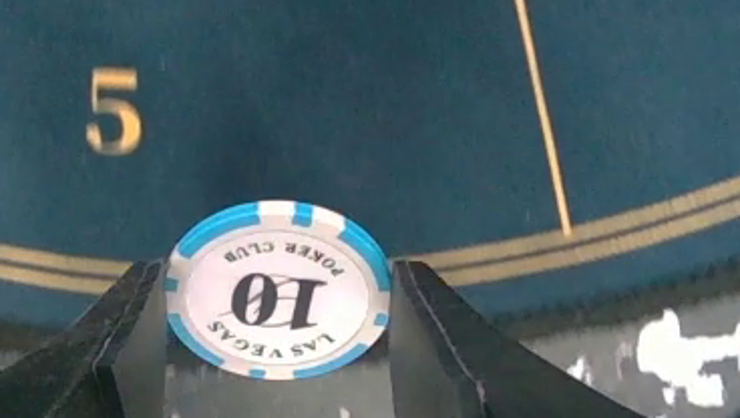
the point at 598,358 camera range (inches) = 7.7
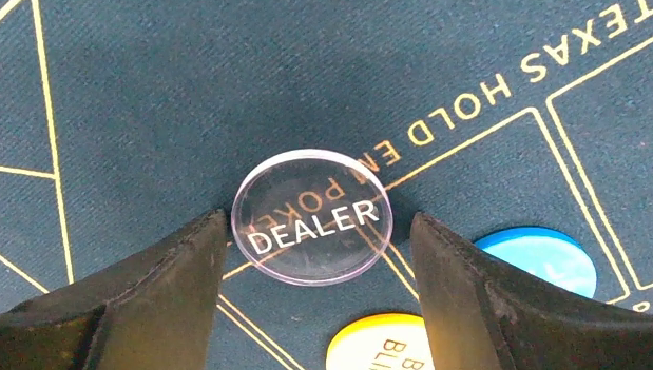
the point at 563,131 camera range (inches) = 5.2
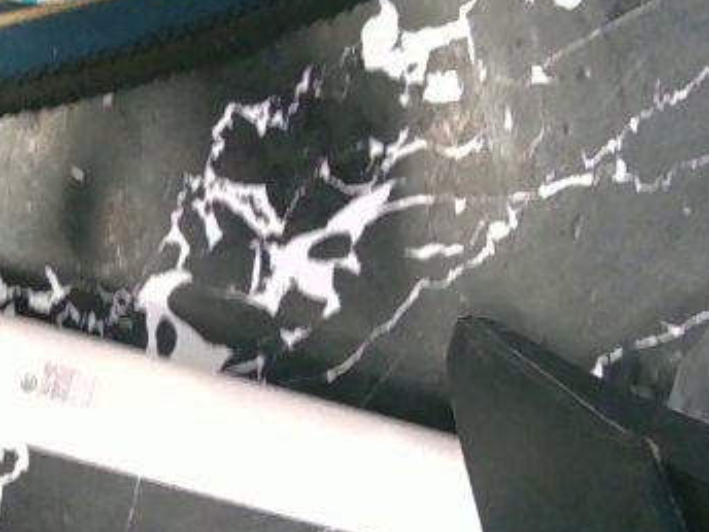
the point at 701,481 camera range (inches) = 3.3
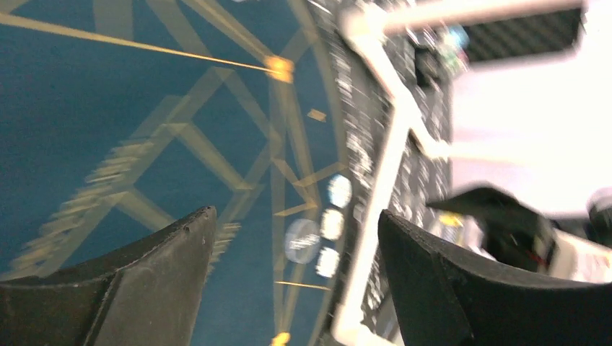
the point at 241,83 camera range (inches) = 10.5
